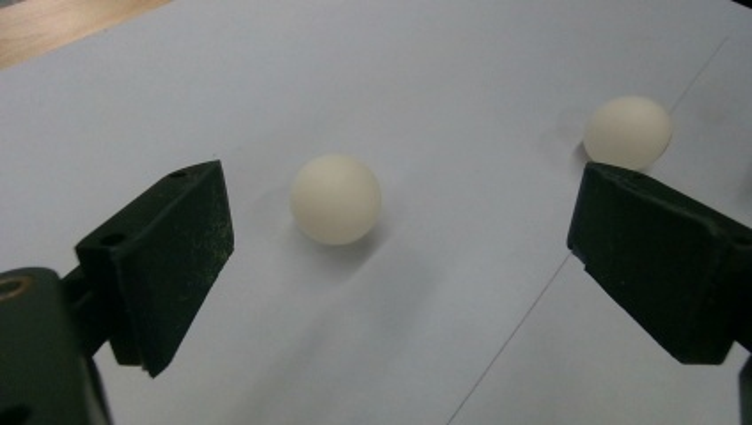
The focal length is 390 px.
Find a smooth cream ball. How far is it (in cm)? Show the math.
Location: (336, 197)
Opposite edges: (291, 199), (380, 199)
Apparent span = 380 - 291 = 89 px
Physical span: about 3.7 cm
Distance from the camera = focal length * physical span / apparent span = 390 * 3.7 / 89 = 16.2 cm
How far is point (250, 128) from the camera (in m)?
0.213
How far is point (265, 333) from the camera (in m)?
0.156
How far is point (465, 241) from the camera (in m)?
0.187
